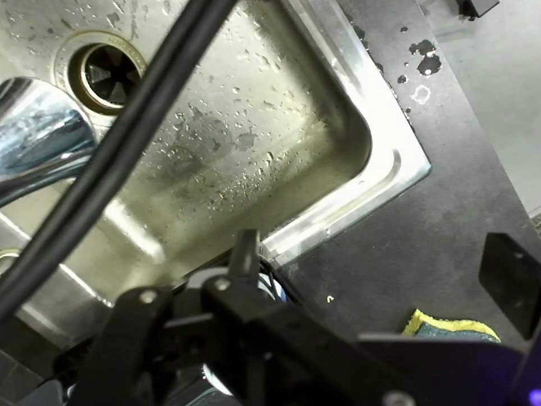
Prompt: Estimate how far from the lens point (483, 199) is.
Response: 43.4 cm.

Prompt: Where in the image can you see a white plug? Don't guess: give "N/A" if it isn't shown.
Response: N/A

